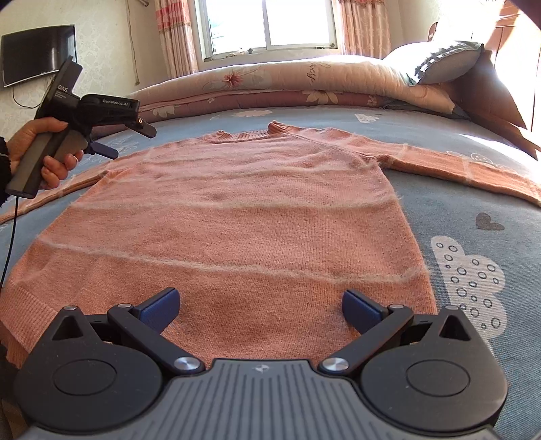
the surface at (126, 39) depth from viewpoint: 1776 mm.
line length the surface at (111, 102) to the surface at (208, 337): 287 mm.
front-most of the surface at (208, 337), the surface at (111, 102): The surface at (208, 337).
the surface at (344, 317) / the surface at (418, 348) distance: 87 mm.
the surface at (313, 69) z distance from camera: 805 mm.
